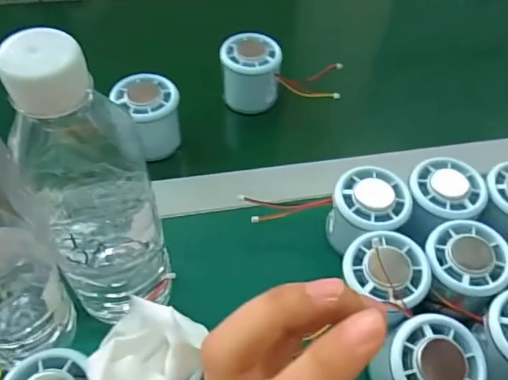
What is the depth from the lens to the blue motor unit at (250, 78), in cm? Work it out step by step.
Edge pixels: (250, 32), (250, 114)
True size across the view: about 8.2 cm
Apparent size = 114 - 32 = 82 px
Focal length: about 490 px
Distance from the camera = focal length * true size / apparent size = 490 * 8.2 / 82 = 49.0 cm
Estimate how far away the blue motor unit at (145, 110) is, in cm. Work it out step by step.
Edge pixels: (147, 73), (147, 161)
True size across the view: about 8.0 cm
Apparent size = 161 - 73 = 88 px
Distance from the camera = focal length * true size / apparent size = 490 * 8.0 / 88 = 44.5 cm
